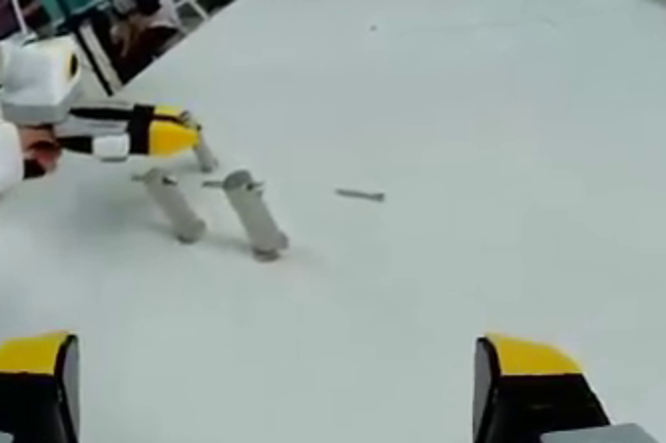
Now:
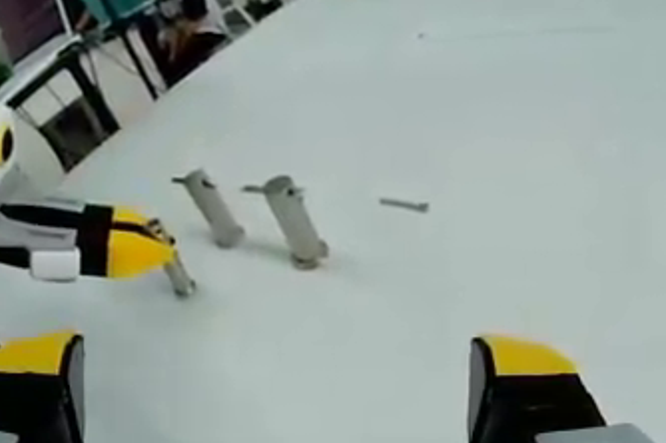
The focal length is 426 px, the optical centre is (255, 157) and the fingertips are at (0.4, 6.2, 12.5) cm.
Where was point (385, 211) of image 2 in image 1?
[342, 202]
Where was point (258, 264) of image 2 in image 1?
[219, 257]
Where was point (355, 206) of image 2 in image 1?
[312, 197]
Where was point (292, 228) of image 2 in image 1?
[252, 221]
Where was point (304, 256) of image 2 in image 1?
[264, 248]
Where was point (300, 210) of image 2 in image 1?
[259, 204]
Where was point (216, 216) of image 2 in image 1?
[177, 212]
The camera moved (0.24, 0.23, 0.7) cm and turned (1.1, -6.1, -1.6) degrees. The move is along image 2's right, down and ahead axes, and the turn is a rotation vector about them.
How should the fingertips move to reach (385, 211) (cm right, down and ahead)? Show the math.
Same point in image 1: (342, 202)
Lens distortion: small
Without the rotation = (342, 202) rotated by (-1.1, 6.1, 1.6) degrees = (389, 215)
Shift in x = 389 - 385 = 4 px, too small to triangulate
Estimated depth ~ 28.8 cm
Right of the camera ~ 9.1 cm
Down from the camera ~ 3.8 cm
Offset = (right, down, depth) - fingertips = (9.1, 3.8, 28.8) - (0.4, 6.2, 12.5) = (8.7, -2.4, 16.3) cm
Would closing now pinch that exact spot? no
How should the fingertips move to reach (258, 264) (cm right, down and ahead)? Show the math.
Same point in image 1: (219, 257)
Lens distortion: small
Without the rotation = (219, 257) rotated by (-1.1, 6.1, 1.6) degrees = (261, 265)
Shift in x = 261 - 258 = 3 px, too small to triangulate
Estimated depth ~ 29.9 cm
Right of the camera ~ 0.2 cm
Down from the camera ~ 7.7 cm
Offset = (right, down, depth) - fingertips = (0.2, 7.7, 29.9) - (0.4, 6.2, 12.5) = (-0.2, 1.5, 17.4) cm
Would closing now pinch that exact spot? no
